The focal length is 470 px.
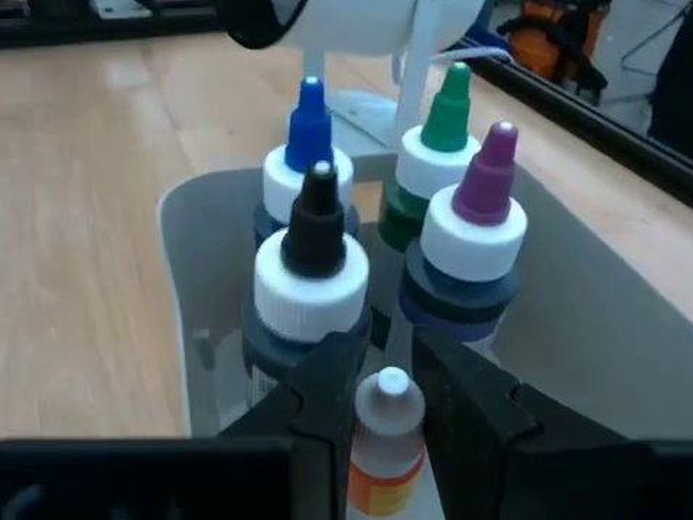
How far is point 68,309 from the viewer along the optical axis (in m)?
0.218

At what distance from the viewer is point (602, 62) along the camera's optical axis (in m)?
3.066

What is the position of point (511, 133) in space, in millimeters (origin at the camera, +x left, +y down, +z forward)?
(-41, -31, 115)

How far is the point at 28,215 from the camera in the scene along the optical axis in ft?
0.867

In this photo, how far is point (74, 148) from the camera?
0.320 meters

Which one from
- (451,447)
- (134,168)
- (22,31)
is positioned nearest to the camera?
(451,447)

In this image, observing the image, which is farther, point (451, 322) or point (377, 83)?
point (377, 83)

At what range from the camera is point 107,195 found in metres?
0.284

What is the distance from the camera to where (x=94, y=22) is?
454 mm

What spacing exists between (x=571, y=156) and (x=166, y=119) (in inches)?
12.39

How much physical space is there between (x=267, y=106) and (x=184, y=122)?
7.0cm

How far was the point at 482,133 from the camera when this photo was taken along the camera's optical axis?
1.242 ft

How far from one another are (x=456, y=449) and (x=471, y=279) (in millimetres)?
62

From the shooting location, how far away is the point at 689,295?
0.257 meters

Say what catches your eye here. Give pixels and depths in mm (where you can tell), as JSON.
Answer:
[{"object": "orange label", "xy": [383, 493], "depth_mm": 101}, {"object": "grey tray", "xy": [185, 291]}]

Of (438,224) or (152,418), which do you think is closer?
(438,224)

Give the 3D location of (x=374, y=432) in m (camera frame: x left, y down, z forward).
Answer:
(-0.005, 0.033, 0.089)

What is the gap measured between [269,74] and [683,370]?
1.312ft
